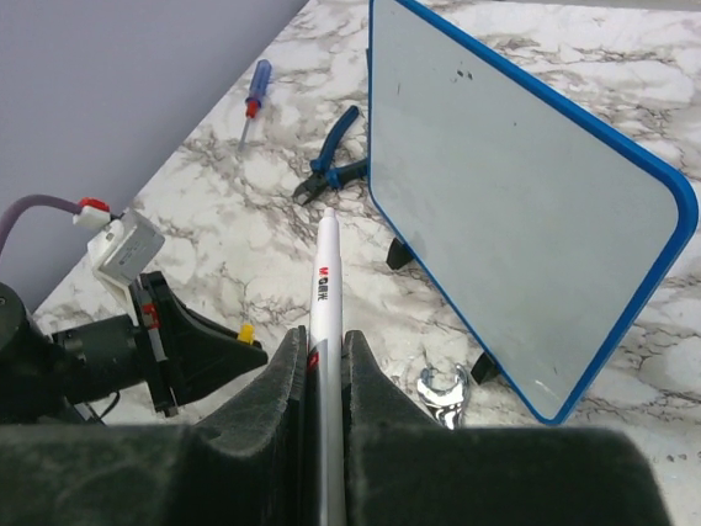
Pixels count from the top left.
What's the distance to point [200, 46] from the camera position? approx. 76.9 centimetres
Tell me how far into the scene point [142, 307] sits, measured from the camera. approx. 33.7 centimetres
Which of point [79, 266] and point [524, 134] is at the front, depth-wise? point [524, 134]
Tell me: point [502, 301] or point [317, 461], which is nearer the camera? point [317, 461]
